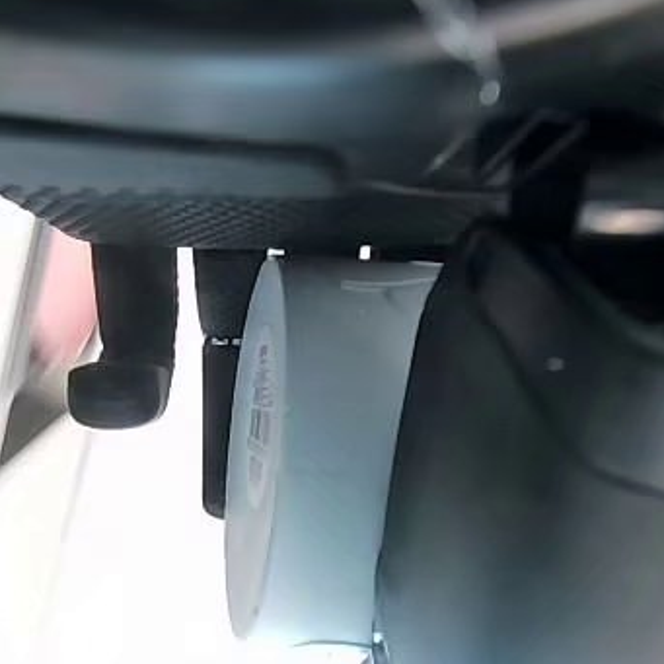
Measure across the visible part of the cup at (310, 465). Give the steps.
True size ≈ 5.8 cm
Endpoints: (278, 640), (349, 259)
Size in the image = √((349 − 278)² + (640 − 259)²) = 388 px
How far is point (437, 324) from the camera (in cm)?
6.3
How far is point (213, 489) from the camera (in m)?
0.15
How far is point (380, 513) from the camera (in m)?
0.08
